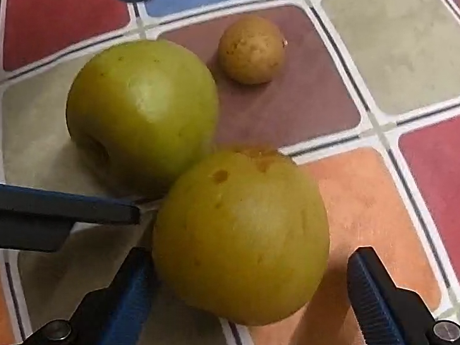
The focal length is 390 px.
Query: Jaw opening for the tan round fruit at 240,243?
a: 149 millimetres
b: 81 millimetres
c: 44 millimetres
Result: c: 44 millimetres
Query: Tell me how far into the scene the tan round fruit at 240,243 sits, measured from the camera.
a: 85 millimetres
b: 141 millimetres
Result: a: 85 millimetres
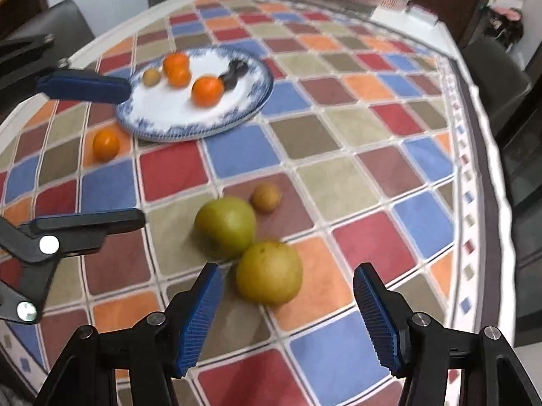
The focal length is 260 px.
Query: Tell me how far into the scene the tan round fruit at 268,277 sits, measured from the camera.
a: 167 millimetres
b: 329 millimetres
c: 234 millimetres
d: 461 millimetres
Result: a: 167 millimetres
